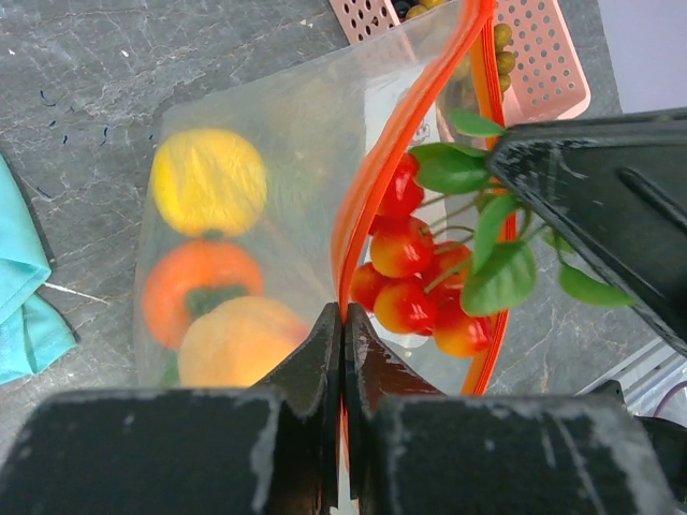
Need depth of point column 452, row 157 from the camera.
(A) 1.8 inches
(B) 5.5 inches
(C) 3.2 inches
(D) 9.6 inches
(B)
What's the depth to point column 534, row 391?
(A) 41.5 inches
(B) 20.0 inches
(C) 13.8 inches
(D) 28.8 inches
(B)
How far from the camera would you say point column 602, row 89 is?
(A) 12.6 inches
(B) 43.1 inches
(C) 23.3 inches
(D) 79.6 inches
(C)
